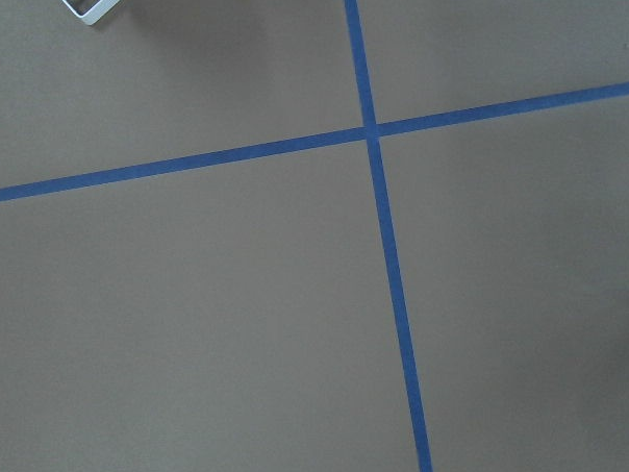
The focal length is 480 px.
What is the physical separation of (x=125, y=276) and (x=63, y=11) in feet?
0.70

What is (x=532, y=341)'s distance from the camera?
0.37 metres

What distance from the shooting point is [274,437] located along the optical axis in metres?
0.38

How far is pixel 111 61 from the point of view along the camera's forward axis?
14.88 inches

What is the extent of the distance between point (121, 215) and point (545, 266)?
1.087 ft

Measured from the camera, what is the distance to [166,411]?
1.245ft

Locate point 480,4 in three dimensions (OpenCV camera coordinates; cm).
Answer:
(12.9, -17.9, 37.3)

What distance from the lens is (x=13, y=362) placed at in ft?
1.25

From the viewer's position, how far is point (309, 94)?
1.232 feet

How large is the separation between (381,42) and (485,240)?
0.568 feet

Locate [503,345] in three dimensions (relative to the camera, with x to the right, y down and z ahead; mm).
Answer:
(146, 85, 374)

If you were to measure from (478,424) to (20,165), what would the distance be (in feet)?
1.35

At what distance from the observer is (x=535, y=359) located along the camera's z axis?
374 mm

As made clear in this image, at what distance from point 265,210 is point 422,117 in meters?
0.14

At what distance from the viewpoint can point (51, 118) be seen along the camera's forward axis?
0.38 metres

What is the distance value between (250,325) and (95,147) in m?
0.18

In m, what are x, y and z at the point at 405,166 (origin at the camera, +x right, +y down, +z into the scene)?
(0.071, -0.054, 0.375)

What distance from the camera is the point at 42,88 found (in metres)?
0.38
